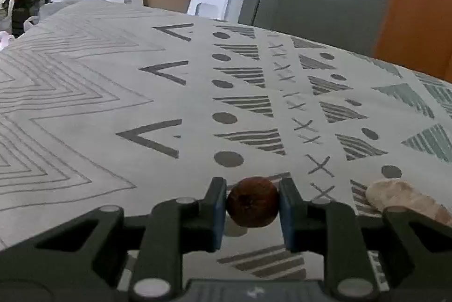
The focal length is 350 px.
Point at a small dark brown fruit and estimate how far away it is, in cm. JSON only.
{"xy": [253, 197], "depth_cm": 13.4}
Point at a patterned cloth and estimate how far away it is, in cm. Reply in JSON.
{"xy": [121, 104], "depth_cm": 24.3}
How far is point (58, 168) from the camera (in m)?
0.18
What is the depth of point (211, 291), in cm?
5.8
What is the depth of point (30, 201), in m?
0.15
